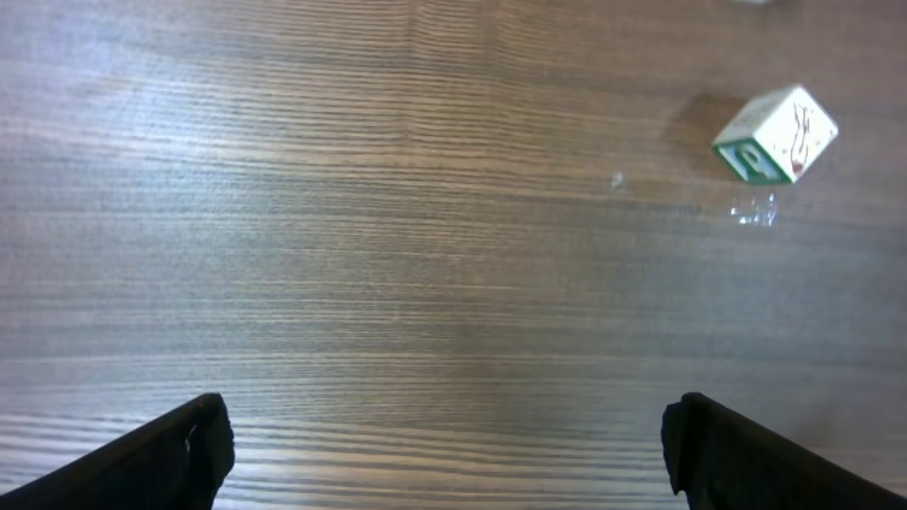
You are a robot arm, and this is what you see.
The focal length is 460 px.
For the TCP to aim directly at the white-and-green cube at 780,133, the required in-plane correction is 14.2 centimeters to the right and 3.3 centimeters up.
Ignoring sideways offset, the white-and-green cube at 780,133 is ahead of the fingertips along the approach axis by 13.1 centimeters.
